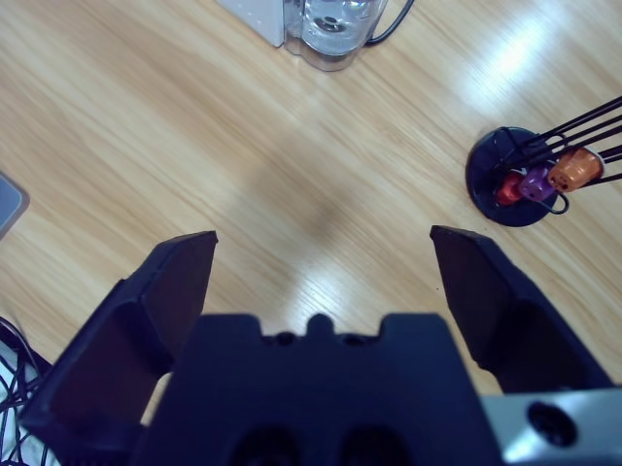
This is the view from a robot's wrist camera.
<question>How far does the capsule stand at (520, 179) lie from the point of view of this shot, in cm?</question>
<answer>27.7 cm</answer>
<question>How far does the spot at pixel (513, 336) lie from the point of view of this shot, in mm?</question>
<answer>77 mm</answer>
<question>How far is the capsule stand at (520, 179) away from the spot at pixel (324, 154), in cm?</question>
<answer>19.3 cm</answer>
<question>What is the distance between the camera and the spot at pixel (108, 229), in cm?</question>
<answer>27.7 cm</answer>
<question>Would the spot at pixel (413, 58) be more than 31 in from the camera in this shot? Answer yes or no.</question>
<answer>no</answer>
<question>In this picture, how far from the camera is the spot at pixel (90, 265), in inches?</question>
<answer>10.8 in</answer>
